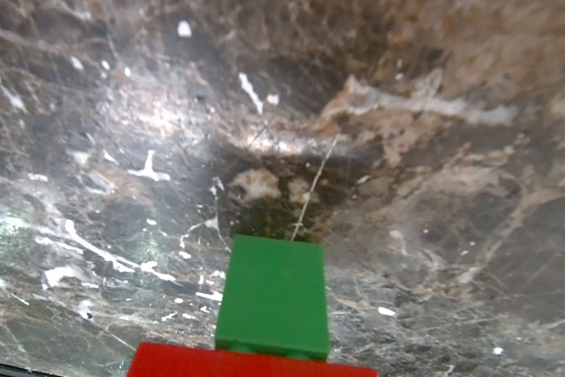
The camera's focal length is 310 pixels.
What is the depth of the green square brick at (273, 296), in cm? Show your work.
True size ~ 3.1 cm
Edge pixels: (224, 291), (325, 303)
Size in the image = sqrt((325 - 224)**2 + (303 - 291)**2) = 102 px
Depth = focal length * true size / size in the image = 310 * 3.1 / 102 = 9.4 cm
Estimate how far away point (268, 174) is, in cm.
9.7
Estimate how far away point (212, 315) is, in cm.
15.1
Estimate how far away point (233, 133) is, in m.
0.090
